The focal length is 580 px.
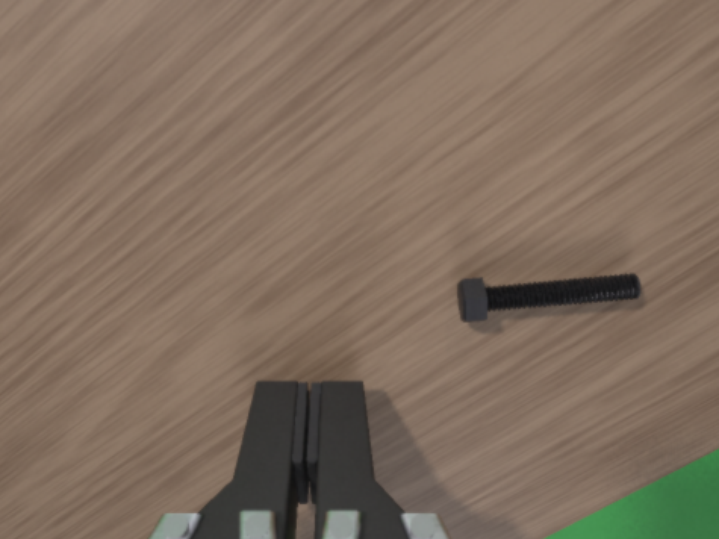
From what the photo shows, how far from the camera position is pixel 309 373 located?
144mm

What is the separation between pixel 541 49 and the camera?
117 millimetres

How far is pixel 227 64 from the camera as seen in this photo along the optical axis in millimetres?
118

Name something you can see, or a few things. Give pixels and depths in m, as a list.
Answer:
- bolt [542, 294]: 0.128 m

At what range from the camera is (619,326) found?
0.455ft

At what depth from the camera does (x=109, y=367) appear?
14.4 centimetres

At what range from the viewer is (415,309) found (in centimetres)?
13.7

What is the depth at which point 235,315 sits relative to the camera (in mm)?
138

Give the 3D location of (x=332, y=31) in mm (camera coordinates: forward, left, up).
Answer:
(115, 5, 47)

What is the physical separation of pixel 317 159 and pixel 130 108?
0.040 m

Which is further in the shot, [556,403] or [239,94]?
[556,403]

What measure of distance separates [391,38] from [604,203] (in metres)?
0.058

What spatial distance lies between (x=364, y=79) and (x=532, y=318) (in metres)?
0.067

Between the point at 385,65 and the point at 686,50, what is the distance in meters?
0.060

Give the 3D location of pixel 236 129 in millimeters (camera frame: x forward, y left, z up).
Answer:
(122, 26, 30)

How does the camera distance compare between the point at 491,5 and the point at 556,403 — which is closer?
the point at 491,5

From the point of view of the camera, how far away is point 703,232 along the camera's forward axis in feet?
0.427
